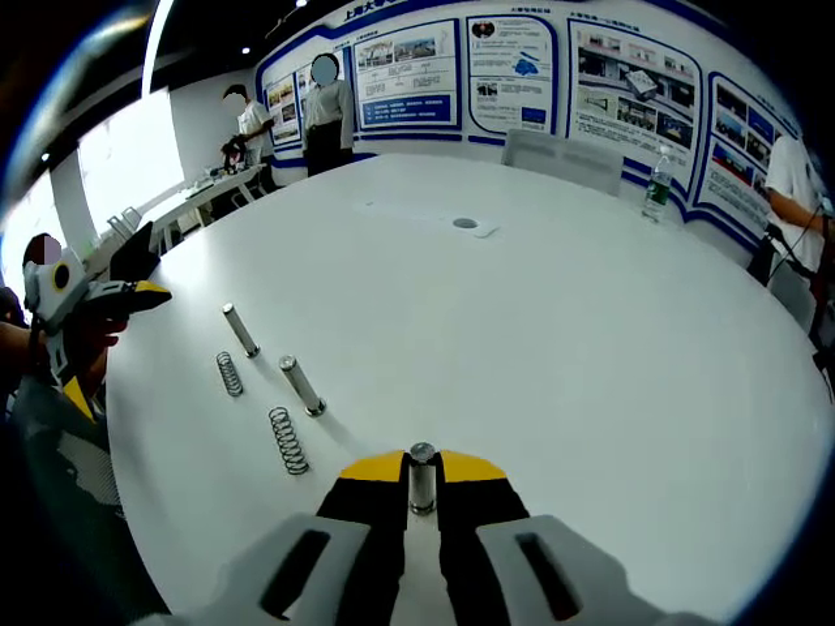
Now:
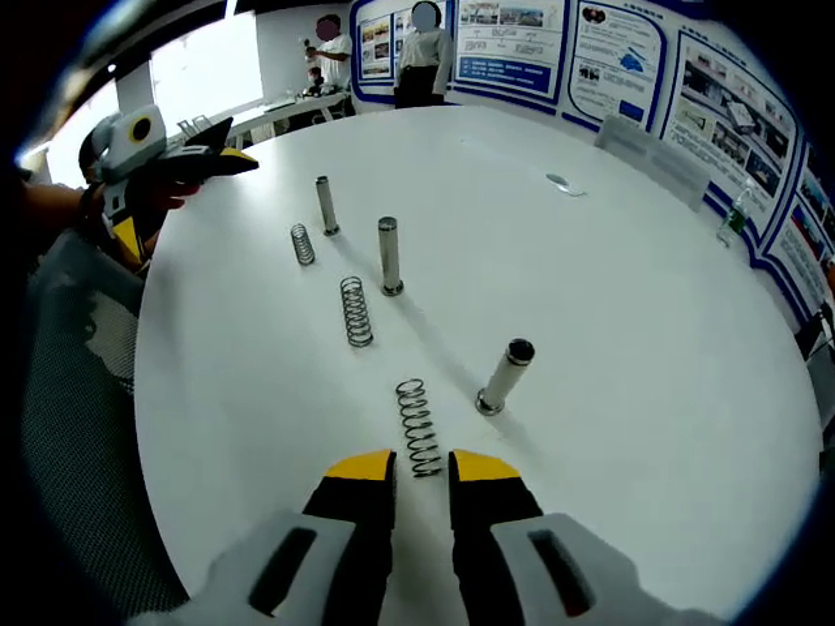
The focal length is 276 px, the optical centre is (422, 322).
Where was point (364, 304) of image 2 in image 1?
[293, 433]
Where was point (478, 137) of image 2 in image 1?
[382, 196]
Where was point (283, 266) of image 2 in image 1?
[218, 397]
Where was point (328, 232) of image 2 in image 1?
[250, 354]
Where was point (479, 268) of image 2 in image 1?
[393, 362]
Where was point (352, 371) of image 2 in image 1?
[299, 496]
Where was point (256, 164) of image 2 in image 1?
[169, 295]
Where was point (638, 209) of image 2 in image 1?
[555, 224]
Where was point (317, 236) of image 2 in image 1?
[241, 360]
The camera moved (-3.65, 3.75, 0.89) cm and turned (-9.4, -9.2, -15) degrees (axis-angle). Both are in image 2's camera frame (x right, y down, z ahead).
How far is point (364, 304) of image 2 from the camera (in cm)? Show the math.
Same point in image 1: (293, 433)
Lens distortion: too large to triangulate
Depth ~ 18.5 cm
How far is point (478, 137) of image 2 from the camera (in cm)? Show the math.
Same point in image 1: (382, 196)
Lens distortion: too large to triangulate
Depth ~ 48.4 cm
